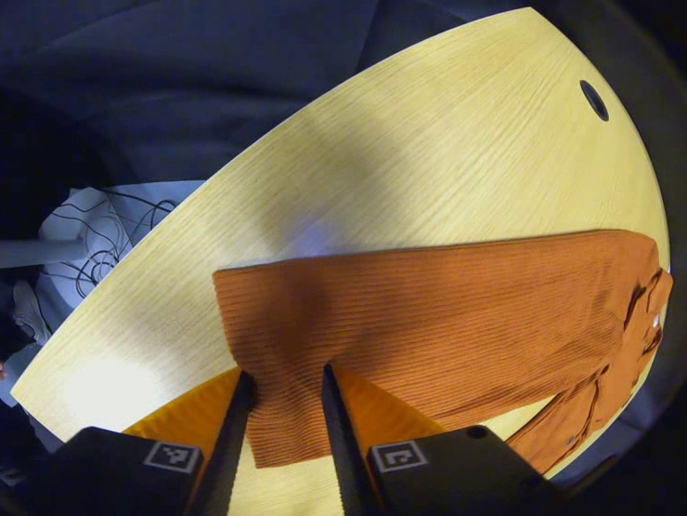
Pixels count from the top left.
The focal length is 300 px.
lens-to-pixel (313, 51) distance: 42.2 centimetres
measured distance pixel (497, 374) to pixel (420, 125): 17.5 centimetres
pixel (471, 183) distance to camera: 15.0 centimetres
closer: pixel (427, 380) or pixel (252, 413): pixel (252, 413)
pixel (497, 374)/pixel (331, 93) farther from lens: pixel (497, 374)
